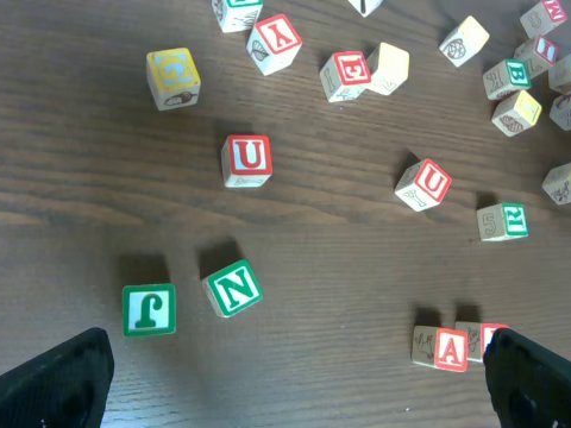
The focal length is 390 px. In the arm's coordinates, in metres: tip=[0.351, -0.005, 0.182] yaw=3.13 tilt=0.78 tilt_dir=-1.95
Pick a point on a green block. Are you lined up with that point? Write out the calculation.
Green block: at (233, 287)
Going straight down, the gripper lands at: (198, 329)
Offset right in the image ≈ 0.017 m
Offset up in the image ≈ 0.028 m
Image right, in the arm's axes = (cos(yaw), sin(yaw)) = (cos(3.13), sin(3.13)) = (-1.000, 0.012)
Image up, in the arm's axes = (-sin(yaw), cos(yaw)) = (-0.012, -1.000)
Move = offset right × image right + offset up × image up = 0.017 × (-1.000, 0.012) + 0.028 × (-0.012, -1.000) = (-0.017, -0.028) m
Target = tip + move = (0.351, -0.005) + (-0.017, -0.028) = (0.334, -0.033) m
Distance to move = √((-0.017)² + (-0.028)²) = 0.033 m
Lined up (within 0.02 m)? 0.033 ≥ 0.02, so no
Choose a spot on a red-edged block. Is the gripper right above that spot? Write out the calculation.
Red-edged block: at (452, 339)
Going straight down, the gripper lands at: (198, 329)
Offset right in the image ≈ 0.190 m
Offset up in the image ≈ -0.006 m
Image right, in the arm's axes = (cos(yaw), sin(yaw)) = (cos(3.13), sin(3.13)) = (-1.000, 0.012)
Image up, in the arm's axes = (-sin(yaw), cos(yaw)) = (-0.012, -1.000)
Move = offset right × image right + offset up × image up = 0.190 × (-1.000, 0.012) + (-0.006) × (-0.012, -1.000) = (-0.190, 0.008) m
Target = tip + move = (0.351, -0.005) + (-0.190, 0.008) = (0.161, 0.003) m
Distance to move = √((-0.190)² + 0.008²) = 0.190 m
Lined up (within 0.02 m)? 0.190 ≥ 0.02, so no
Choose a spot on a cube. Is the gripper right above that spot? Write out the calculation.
Cube: at (275, 42)
Going straight down, the gripper lands at: (198, 329)
Offset right in the image ≈ 0.038 m
Offset up in the image ≈ 0.218 m
Image right, in the arm's axes = (cos(yaw), sin(yaw)) = (cos(3.13), sin(3.13)) = (-1.000, 0.012)
Image up, in the arm's axes = (-sin(yaw), cos(yaw)) = (-0.012, -1.000)
Move = offset right × image right + offset up × image up = 0.038 × (-1.000, 0.012) + 0.218 × (-0.012, -1.000) = (-0.041, -0.218) m
Target = tip + move = (0.351, -0.005) + (-0.041, -0.218) = (0.310, -0.223) m
Distance to move = √((-0.041)² + (-0.218)²) = 0.222 m
Lined up (within 0.02 m)? 0.222 ≥ 0.02, so no
